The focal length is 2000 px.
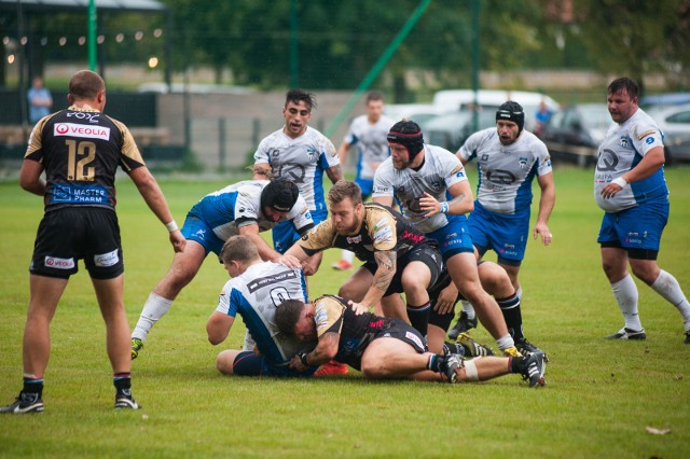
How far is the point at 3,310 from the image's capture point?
2136cm

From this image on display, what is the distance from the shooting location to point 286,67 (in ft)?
176

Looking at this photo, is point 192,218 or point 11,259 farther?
point 11,259

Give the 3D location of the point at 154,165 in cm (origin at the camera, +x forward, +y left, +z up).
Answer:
(5109, 487, 164)

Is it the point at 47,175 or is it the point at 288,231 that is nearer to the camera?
the point at 47,175

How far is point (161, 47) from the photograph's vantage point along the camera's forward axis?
174 ft

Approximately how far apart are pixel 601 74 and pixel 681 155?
13340 millimetres

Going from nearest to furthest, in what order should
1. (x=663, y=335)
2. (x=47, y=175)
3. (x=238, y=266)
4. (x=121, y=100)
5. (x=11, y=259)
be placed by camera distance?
(x=47, y=175) < (x=238, y=266) < (x=663, y=335) < (x=11, y=259) < (x=121, y=100)

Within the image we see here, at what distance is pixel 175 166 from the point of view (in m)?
52.0

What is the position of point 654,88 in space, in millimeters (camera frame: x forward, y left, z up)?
(79062, -12264, 5567)

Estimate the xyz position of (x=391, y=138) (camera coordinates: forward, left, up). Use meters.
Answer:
(17.03, -0.40, 0.78)

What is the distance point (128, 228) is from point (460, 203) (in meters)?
21.0

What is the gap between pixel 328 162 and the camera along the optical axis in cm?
2153

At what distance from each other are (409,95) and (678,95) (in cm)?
1837

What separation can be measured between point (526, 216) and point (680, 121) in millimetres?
45178

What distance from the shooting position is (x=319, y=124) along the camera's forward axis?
55.9 m

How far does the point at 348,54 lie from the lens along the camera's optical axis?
178 feet

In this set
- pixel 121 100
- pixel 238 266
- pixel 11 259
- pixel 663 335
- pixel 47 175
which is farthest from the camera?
pixel 121 100

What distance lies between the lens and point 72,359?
665 inches

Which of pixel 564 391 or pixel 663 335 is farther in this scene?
pixel 663 335

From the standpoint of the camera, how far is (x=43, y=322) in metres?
12.9

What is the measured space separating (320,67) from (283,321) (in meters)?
38.8

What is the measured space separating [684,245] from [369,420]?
20689 millimetres
